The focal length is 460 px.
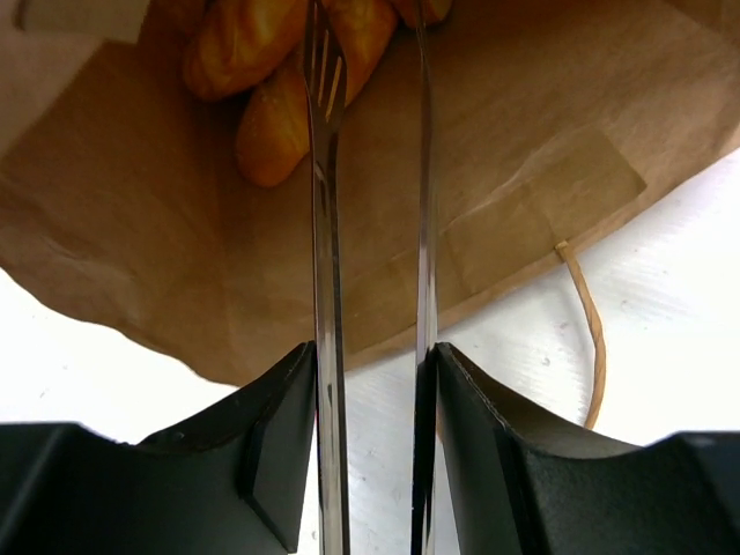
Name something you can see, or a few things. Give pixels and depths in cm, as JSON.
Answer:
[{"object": "loaf", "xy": [278, 133], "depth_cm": 23.3}, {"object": "bag", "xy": [520, 139], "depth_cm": 22.3}]

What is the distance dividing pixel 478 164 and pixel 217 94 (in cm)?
13.8

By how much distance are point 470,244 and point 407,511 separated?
0.408 feet

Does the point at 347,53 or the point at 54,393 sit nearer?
the point at 347,53

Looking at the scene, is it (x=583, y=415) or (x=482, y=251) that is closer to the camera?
(x=583, y=415)

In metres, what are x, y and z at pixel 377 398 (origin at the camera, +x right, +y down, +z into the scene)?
(-0.001, 0.054, 0.219)

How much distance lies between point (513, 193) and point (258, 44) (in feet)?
0.454

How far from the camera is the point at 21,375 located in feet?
1.007

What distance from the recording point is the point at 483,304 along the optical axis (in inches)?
8.56

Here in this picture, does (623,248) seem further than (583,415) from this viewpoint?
Yes

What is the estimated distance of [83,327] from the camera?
0.305 m

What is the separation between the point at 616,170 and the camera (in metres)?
0.207

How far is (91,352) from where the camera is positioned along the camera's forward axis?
29.3cm

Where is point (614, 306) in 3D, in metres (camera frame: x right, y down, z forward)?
(0.104, 0.010, 0.199)

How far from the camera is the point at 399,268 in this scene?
23.2cm

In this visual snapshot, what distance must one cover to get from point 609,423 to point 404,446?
0.087 meters

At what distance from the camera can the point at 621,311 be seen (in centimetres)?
19.8

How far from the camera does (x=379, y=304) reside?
22.9cm
